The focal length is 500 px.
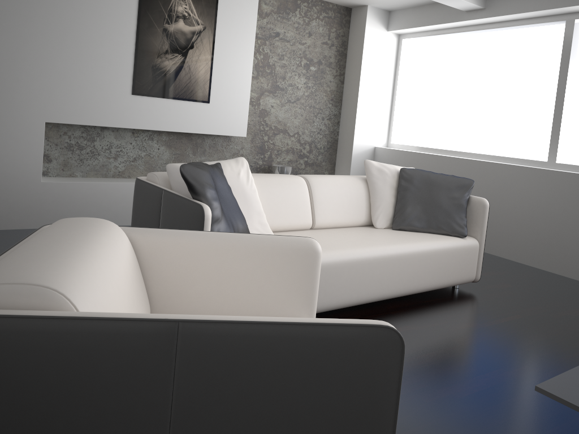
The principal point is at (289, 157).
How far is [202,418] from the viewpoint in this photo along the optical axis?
37.8 inches

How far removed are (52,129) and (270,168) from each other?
89.5 inches

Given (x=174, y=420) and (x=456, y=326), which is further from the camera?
(x=456, y=326)

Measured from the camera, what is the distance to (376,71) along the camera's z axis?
5.96 m

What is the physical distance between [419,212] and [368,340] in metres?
2.63

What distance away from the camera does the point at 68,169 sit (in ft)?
14.4

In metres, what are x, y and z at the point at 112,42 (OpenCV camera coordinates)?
(-1.51, -0.97, 4.23)

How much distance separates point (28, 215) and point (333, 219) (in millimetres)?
2487

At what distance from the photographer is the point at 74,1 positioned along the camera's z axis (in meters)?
4.03

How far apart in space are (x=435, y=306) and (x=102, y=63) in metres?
3.22

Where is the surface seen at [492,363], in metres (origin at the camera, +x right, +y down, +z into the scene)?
(0.97, 0.99, 2.38)

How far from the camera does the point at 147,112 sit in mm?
4460

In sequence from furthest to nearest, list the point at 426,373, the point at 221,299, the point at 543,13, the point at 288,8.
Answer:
the point at 288,8 > the point at 543,13 > the point at 426,373 > the point at 221,299

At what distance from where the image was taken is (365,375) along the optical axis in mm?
1010

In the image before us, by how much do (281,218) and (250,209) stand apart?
1.03 feet

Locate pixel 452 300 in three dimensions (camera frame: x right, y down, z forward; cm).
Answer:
(107, 94, 327)

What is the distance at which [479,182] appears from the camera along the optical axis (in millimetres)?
4866

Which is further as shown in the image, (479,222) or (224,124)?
(224,124)

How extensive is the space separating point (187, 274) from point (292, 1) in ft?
14.5

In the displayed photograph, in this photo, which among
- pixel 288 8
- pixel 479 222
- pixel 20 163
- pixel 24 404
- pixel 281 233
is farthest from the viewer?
pixel 288 8

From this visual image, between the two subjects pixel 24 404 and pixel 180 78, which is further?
pixel 180 78

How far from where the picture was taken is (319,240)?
295cm

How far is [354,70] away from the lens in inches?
233
